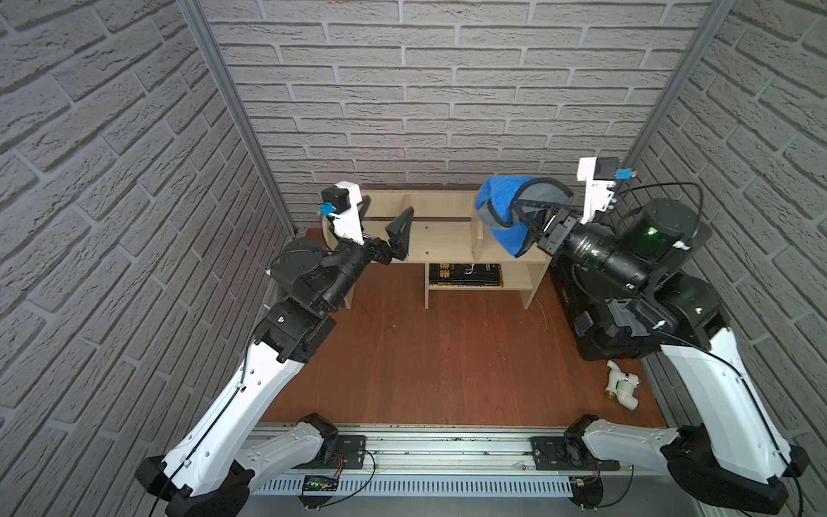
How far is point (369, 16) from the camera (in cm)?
73.1
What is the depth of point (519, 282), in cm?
93.2
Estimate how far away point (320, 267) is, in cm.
39.4
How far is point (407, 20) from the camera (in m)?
0.734
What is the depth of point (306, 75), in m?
0.834
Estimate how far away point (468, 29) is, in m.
0.749
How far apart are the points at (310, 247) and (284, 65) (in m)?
0.683
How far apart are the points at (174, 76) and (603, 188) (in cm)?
87.2
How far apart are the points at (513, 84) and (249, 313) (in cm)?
103.2
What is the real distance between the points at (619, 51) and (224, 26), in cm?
97.3
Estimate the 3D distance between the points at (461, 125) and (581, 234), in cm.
64.3
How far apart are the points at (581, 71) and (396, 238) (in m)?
0.739
